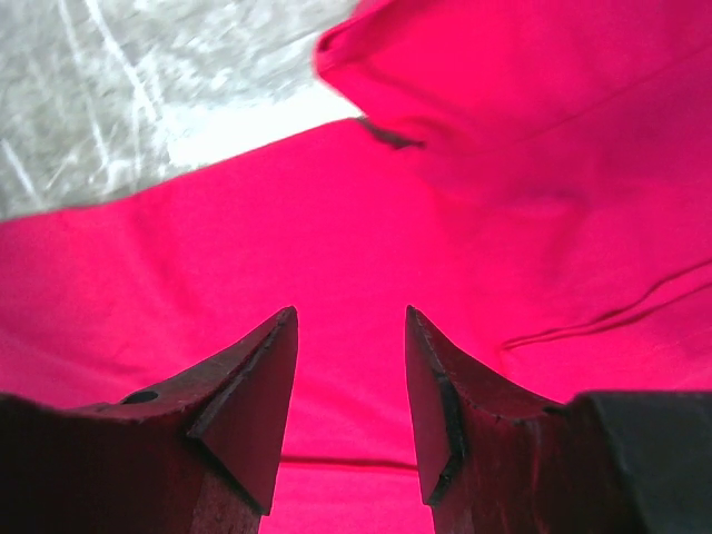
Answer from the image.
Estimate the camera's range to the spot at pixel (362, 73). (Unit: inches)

The spot at pixel (362, 73) sits about 7.8 in away.

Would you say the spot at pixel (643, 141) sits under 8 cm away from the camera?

Nope.

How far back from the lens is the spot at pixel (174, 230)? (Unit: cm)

Maybe 24.7 cm.

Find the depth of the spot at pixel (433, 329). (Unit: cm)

12.1 cm or so.

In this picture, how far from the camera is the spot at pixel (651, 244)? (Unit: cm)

It's about 20.0 cm away.

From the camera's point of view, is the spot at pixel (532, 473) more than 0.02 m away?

Yep.

